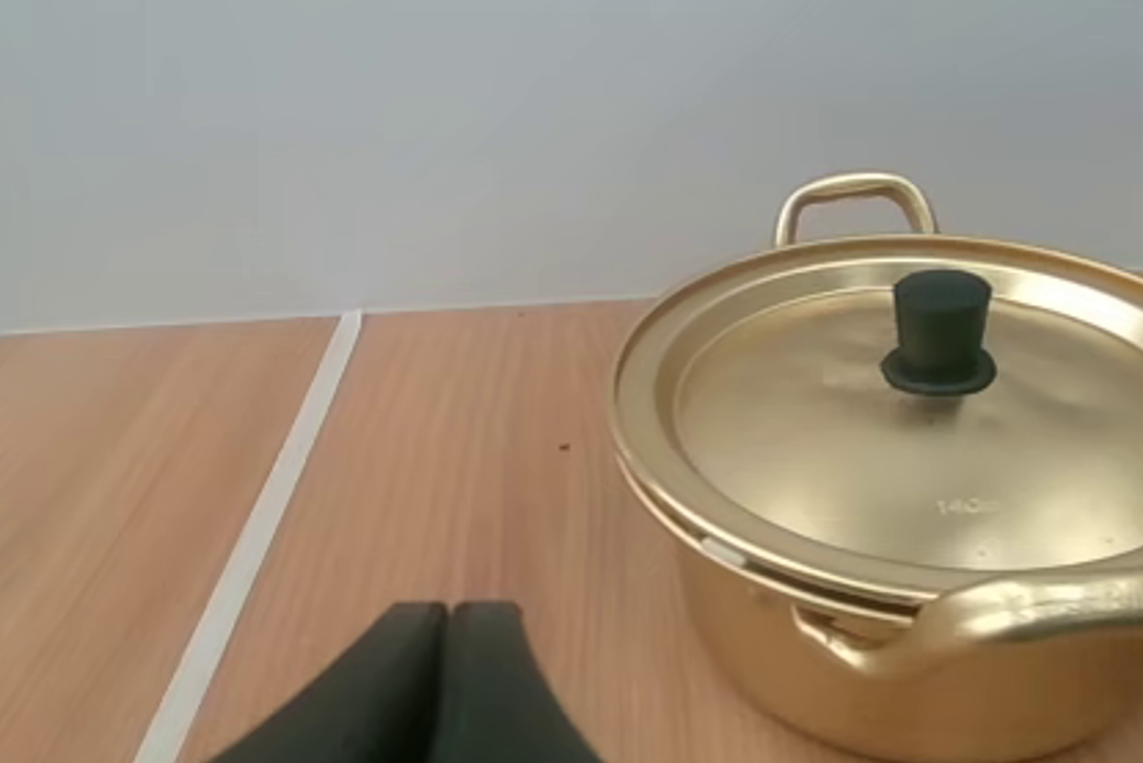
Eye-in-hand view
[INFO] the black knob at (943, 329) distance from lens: 258 millimeters
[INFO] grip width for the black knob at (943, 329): 21 millimeters
